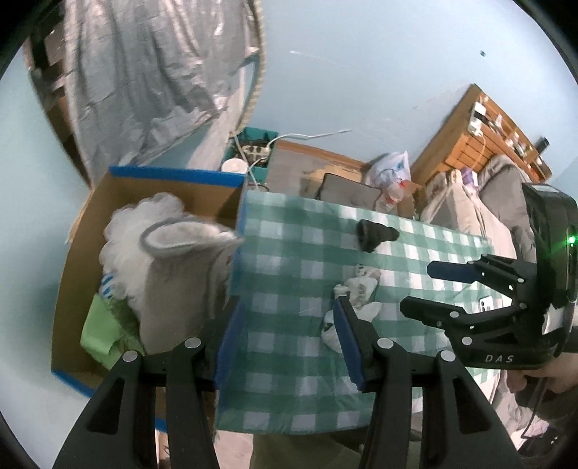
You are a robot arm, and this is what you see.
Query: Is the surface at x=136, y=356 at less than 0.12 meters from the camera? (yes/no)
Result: yes
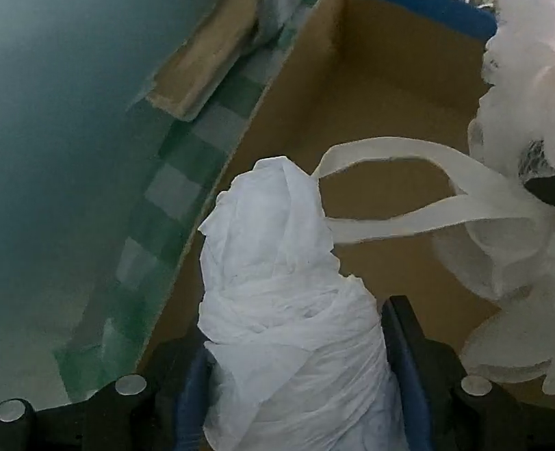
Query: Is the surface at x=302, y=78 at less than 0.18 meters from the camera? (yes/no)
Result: no
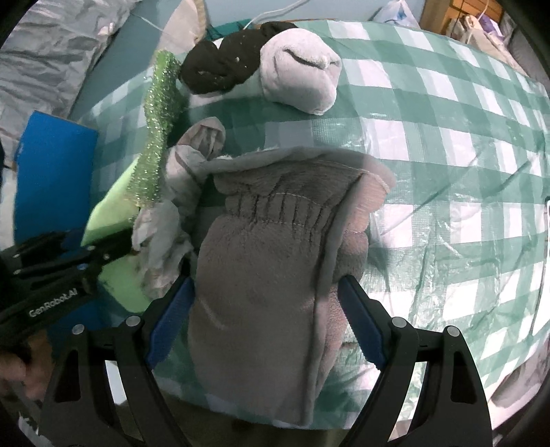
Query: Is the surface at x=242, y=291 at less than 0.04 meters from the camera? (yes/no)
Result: no
